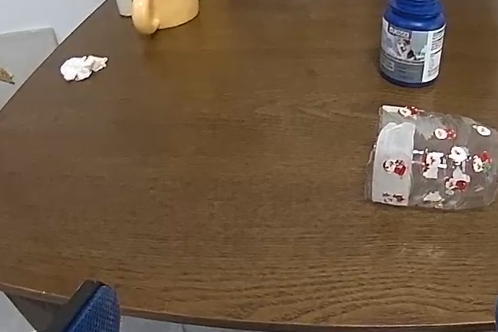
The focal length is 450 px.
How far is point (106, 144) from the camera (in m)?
0.396
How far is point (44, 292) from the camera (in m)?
0.273
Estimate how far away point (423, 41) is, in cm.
40.9
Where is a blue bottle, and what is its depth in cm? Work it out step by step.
Position in the image: (411, 23)
Edges: (381, 32), (444, 36)
Apparent span = √((444 - 381)² + (36 - 32)²) = 63 px
Physical span ≈ 6.2 cm
Depth = focal length × physical span / apparent span = 450 × 6.2 / 63 = 44.3 cm
